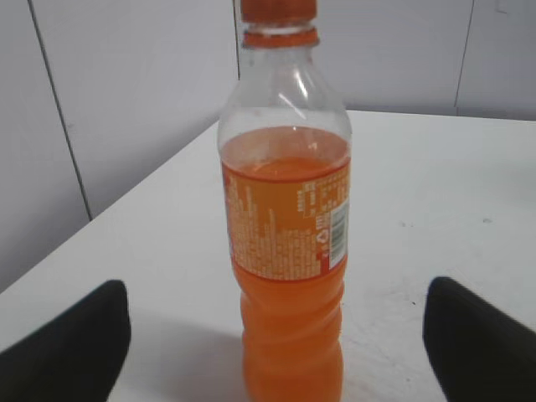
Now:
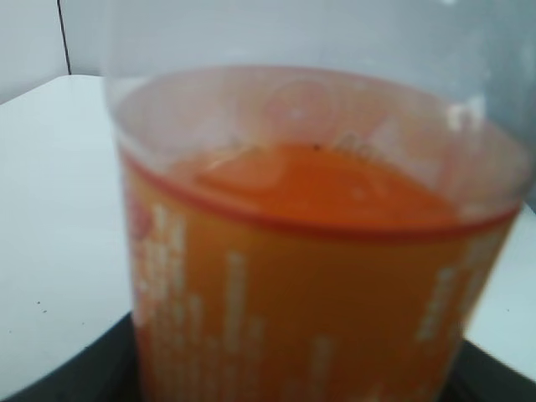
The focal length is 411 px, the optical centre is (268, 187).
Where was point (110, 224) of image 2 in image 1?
hidden
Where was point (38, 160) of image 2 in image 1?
hidden
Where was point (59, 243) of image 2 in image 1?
hidden
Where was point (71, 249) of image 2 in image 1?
hidden
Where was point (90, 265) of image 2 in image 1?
hidden
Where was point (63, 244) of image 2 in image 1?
hidden
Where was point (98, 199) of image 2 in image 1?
hidden
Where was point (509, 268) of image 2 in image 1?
out of view
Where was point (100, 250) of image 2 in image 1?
hidden
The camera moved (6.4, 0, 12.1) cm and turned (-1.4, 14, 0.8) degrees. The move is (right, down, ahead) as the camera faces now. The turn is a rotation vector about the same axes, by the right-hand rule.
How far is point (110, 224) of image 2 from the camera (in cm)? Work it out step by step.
Same point in image 1: hidden, so can't triangulate
Estimated depth ~ 30.0 cm
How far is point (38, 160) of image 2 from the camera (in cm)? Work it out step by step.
Same point in image 1: hidden, so can't triangulate
Estimated depth ~ 38.0 cm
